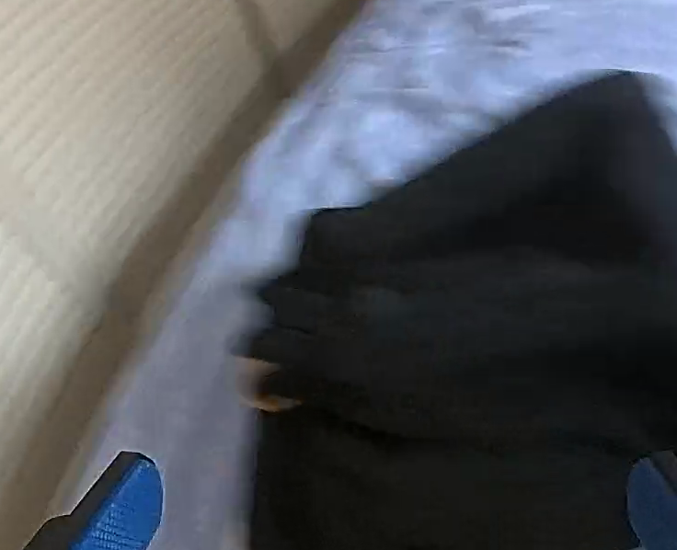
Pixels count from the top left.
**Question:** What's the camera's distance to the surface at (311, 0) in inches? Just the number.
**Answer:** 64.7

**Question:** I want to know how far the surface at (540, 293) is from the camera. Measure in inches. Just the number.
**Answer:** 8.5

**Question:** Using depth, how far is the surface at (32, 177) from the surface at (540, 293) in inches? Just the number.
**Answer:** 38.8

**Question:** Distance of the surface at (32, 177) from the lens in inches? Just the number.
**Answer:** 36.7

**Question:** How much deeper does the surface at (298, 69) sit in the image than the surface at (312, 488) in inches? Just the number.
**Answer:** 53.2

**Question:** how far away is the surface at (464, 397) from the camera in this shot
Measure in inches. Just the number.
**Answer:** 10.3

**Question:** Judging from the image, how far is the surface at (40, 123) from the surface at (464, 397) in inches? Just the number.
**Answer:** 38.4

